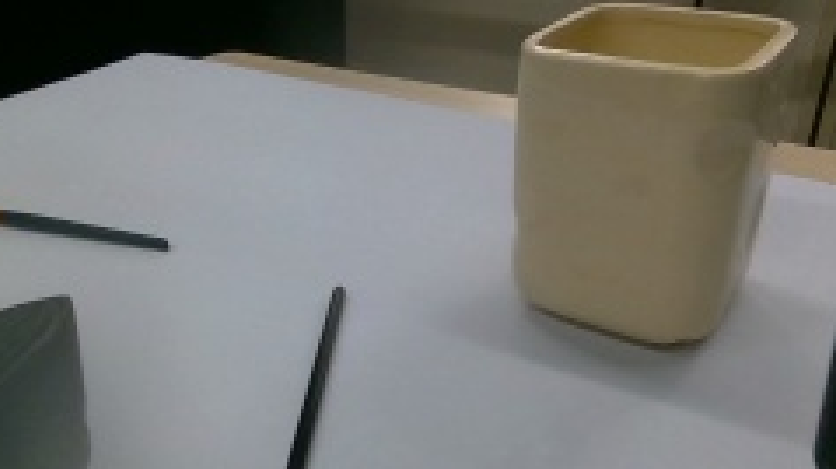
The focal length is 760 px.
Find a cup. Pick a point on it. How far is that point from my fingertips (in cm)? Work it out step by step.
Where the fingertips would meet: pixel (440, 314), depth ≈ 11.2 cm
Cup: pixel (652, 89), depth ≈ 24.0 cm
Ahead = object depth − fingertip depth = 24.0 − 11.2 = 12.8 cm
Right of the fingertips ≈ 7.7 cm
Down from the fingertips ≈ -6.4 cm
Straight-line distance = √(ahead² + right² + down²) = √(12.8² + 7.7² + (-6.4)²) = 16.3 cm
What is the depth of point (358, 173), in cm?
45.3
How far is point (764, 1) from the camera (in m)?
1.329
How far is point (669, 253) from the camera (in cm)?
26.2
